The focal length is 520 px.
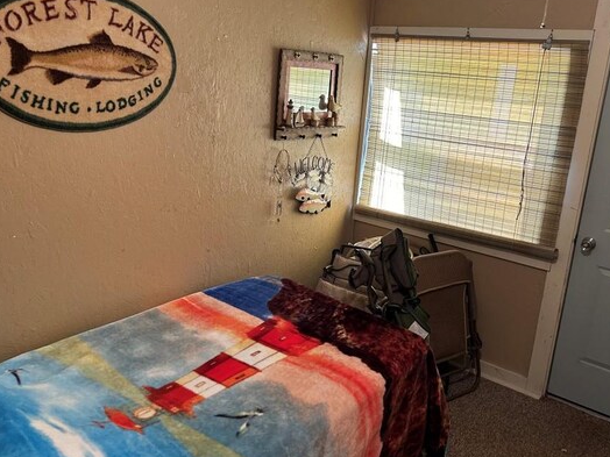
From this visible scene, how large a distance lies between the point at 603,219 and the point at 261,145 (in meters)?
1.78

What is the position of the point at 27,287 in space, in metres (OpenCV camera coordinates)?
(-1.02, 0.22, 1.99)

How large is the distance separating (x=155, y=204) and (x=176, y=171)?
17 centimetres

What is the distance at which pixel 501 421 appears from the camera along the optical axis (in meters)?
2.68

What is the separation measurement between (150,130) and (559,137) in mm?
2008

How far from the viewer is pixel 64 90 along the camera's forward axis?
6.24ft

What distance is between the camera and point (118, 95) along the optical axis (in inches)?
81.2

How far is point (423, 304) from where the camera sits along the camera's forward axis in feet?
9.23

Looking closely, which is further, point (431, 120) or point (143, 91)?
point (431, 120)

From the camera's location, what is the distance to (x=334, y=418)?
1.76m

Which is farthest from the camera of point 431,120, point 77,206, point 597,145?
point 431,120

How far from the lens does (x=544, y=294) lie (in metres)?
2.80

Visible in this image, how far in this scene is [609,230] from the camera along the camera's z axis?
8.48 ft

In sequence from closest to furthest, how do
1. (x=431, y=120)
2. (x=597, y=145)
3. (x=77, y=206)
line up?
(x=77, y=206) < (x=597, y=145) < (x=431, y=120)

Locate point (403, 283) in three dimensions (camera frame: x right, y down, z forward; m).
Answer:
(0.46, 0.26, 2.45)

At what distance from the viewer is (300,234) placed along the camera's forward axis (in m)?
3.13

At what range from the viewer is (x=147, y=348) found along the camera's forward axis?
6.63 ft

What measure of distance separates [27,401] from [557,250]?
2.45m

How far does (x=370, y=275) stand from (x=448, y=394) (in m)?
0.94

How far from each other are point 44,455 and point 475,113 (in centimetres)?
255

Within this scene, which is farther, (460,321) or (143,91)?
(460,321)

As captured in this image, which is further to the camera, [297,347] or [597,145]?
[597,145]

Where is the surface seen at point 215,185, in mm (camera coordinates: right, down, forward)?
(-428, -209, 2549)
